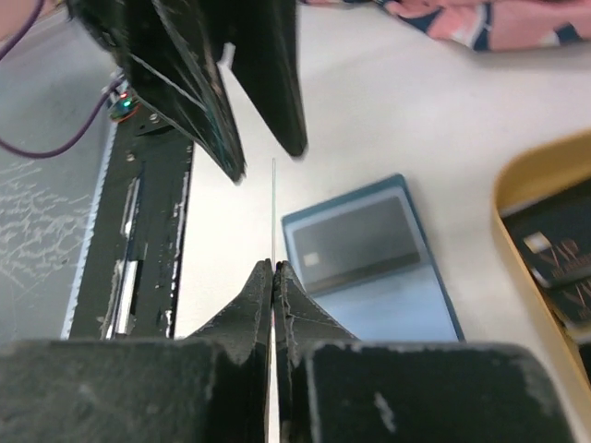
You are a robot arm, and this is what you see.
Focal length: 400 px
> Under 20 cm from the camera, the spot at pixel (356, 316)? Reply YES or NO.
NO.
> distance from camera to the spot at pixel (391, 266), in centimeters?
Maybe 28.7 cm.
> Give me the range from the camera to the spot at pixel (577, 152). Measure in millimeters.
Roughly 249 mm.
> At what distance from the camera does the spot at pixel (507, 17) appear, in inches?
Its depth is about 11.6 in.
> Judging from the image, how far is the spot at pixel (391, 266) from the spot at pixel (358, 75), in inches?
Roughly 7.7 in in a straight line.
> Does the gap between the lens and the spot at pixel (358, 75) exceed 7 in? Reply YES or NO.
YES.
